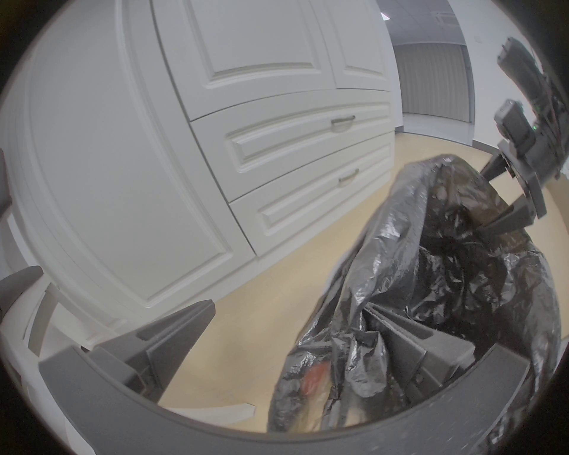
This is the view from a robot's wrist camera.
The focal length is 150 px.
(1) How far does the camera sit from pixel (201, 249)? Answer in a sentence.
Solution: Pixel (201, 249) lies at roughly 0.339 metres from the camera.
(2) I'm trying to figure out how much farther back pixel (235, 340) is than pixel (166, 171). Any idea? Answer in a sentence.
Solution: Pixel (235, 340) is farther from the camera than pixel (166, 171) by 0.098 metres.
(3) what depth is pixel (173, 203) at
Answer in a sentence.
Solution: The distance from the camera to pixel (173, 203) is 0.265 metres.
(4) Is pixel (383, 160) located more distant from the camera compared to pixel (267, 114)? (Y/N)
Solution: Y.
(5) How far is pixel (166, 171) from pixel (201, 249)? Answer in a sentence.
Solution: A straight line from pixel (166, 171) to pixel (201, 249) would be 0.192 metres long.
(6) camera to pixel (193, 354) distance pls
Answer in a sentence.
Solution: Measured from the camera, pixel (193, 354) is 0.311 metres away.
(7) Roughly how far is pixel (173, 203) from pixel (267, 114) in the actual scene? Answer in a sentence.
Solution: From pixel (173, 203) to pixel (267, 114) it is 0.270 metres.
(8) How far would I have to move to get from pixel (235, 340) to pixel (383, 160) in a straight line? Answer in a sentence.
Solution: The actual distance between pixel (235, 340) and pixel (383, 160) is close to 0.883 metres.
